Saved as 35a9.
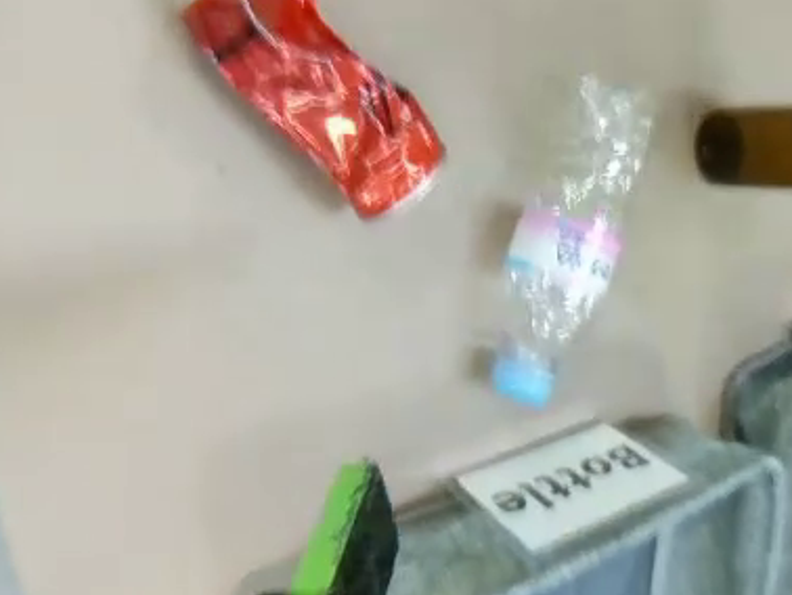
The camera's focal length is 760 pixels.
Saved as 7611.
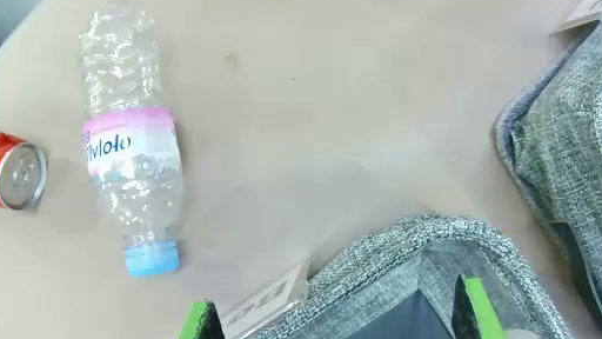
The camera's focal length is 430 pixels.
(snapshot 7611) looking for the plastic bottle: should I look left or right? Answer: left
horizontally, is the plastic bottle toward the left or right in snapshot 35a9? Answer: right
